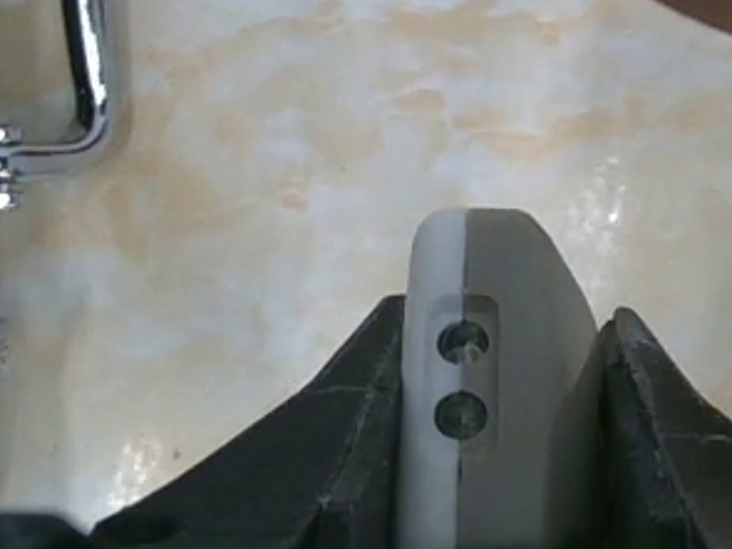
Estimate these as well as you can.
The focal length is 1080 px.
Looking at the spot at (624,45) and the spot at (318,542), the one further back is the spot at (624,45).
distance from the spot at (547,495) to the spot at (318,542) is roughly 0.034 metres
The difference in camera distance, the spot at (182,16) minus the spot at (547,495), is 0.186 metres.
In camera coordinates, the spot at (512,83) has a depth of 0.304 metres.
The distance between the camera and the spot at (534,440) comes out to 0.105 metres.
The direct distance between the spot at (534,440) and the spot at (182,16) works out to 0.212 metres.
The distance from the camera to the spot at (73,40) is 0.277 metres.
A straight line from the spot at (73,40) to the spot at (512,83) would be 0.118 metres long.
